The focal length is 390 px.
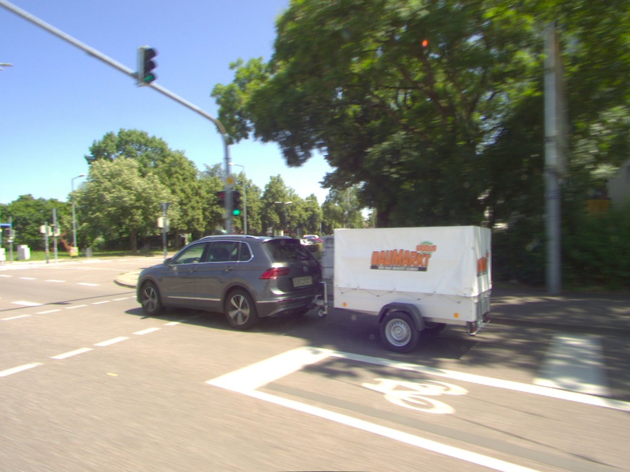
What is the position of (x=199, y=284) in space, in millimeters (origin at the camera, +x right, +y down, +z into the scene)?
(-2194, 897, 7337)

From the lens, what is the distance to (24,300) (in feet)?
35.5

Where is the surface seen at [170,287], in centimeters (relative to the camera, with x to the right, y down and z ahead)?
(-293, 100, 785)

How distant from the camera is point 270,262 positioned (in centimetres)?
655

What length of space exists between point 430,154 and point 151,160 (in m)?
65.0

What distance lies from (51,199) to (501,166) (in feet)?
289

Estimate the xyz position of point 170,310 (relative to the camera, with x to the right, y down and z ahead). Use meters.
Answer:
(-2.99, 1.48, 8.03)

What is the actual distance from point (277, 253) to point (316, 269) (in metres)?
0.76

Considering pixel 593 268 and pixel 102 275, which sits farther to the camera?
pixel 102 275

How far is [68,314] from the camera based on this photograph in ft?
27.5

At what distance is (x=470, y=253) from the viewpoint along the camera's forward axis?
4913 millimetres

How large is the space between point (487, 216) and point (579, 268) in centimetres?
302

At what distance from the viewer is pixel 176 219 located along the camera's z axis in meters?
50.2

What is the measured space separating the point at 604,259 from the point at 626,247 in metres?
0.50

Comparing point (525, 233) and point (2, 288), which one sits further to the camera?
point (2, 288)

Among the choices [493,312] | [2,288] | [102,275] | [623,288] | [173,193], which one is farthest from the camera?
[173,193]

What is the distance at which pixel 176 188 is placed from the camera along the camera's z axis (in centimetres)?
5515

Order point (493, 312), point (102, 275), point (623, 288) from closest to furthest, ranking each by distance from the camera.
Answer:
point (493, 312) → point (623, 288) → point (102, 275)

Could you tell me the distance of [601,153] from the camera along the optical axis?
11.3 meters

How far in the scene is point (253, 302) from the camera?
21.8 feet

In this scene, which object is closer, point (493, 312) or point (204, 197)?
point (493, 312)

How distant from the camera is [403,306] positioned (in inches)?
211

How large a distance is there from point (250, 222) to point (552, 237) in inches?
2722
